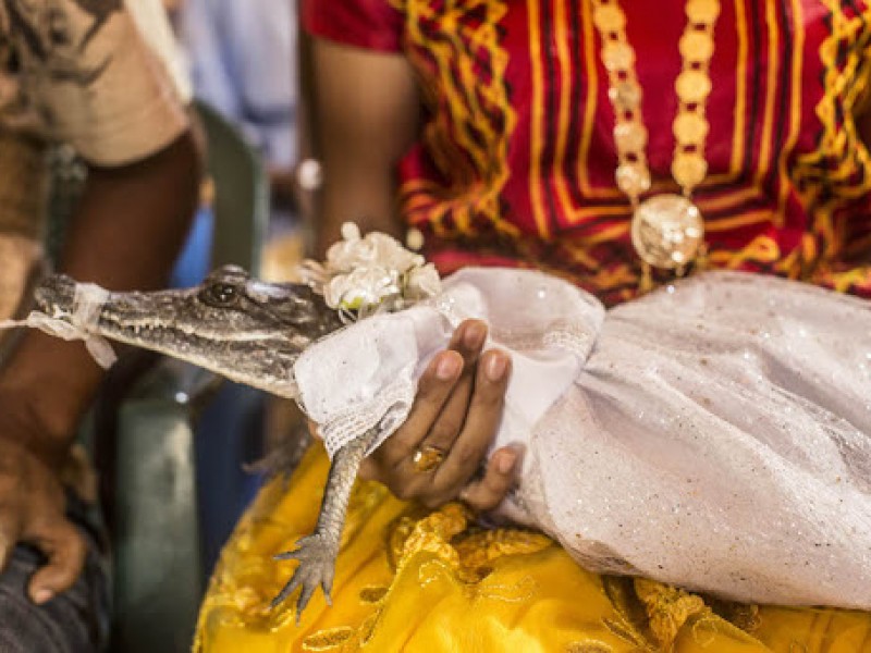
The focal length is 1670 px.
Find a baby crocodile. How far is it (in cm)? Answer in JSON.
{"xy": [235, 354], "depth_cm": 76.4}
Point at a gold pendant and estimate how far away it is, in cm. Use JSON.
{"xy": [667, 231], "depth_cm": 89.2}
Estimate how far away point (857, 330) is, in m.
0.807
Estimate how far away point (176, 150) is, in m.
0.995
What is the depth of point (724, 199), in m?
0.915
